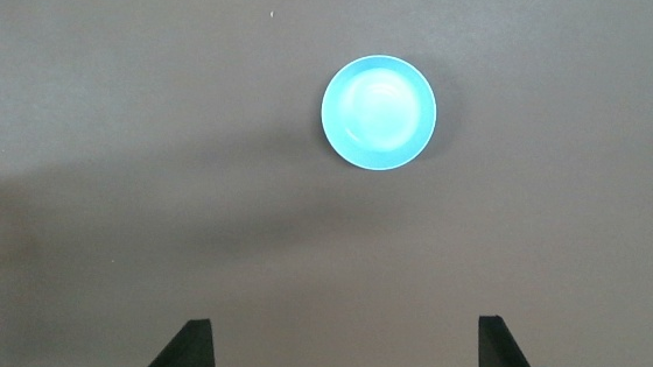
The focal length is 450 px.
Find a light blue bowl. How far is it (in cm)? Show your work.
Pixel: (379, 100)
Edge pixels: (378, 55), (378, 169)
Size in pixels = 169 - 55 = 114 px
Physical size: about 12.3 cm
Depth = focal length * physical size / size in pixels = 450 * 12.3 / 114 = 48.6 cm
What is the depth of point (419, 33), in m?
0.497
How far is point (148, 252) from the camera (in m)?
0.552
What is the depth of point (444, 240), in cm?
54.1
